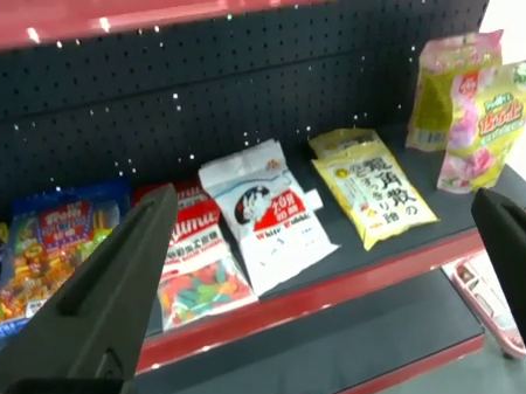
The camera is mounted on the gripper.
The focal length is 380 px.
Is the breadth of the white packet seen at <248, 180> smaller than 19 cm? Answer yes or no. Yes
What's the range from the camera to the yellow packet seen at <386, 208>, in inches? ~23.5 in
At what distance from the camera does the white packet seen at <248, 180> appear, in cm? ~60.0 cm
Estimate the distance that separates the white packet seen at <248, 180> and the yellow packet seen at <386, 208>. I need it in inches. ~8.7 in
